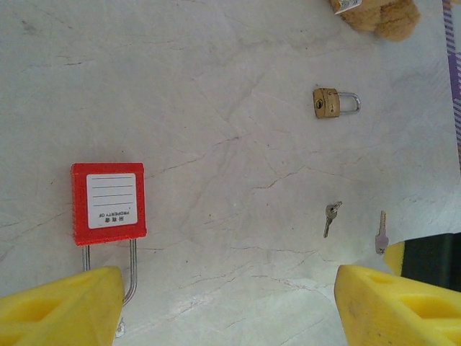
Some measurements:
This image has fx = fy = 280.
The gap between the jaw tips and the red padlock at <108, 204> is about 3.8 in.
